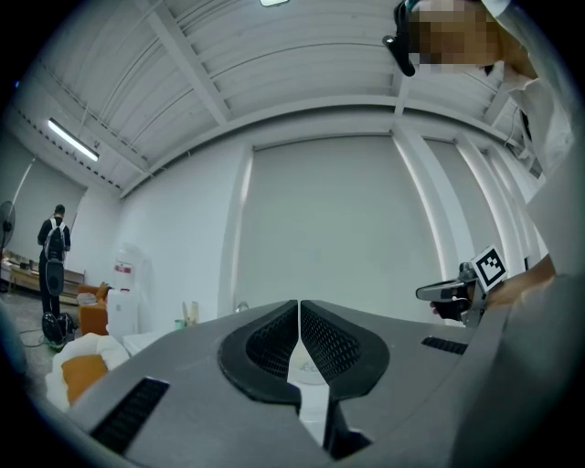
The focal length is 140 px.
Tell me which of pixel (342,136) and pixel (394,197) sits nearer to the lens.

pixel (394,197)

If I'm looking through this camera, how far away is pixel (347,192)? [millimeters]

1018 millimetres

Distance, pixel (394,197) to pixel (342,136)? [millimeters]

844 millimetres

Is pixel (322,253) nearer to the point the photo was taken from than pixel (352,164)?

yes

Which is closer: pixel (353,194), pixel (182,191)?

pixel (353,194)

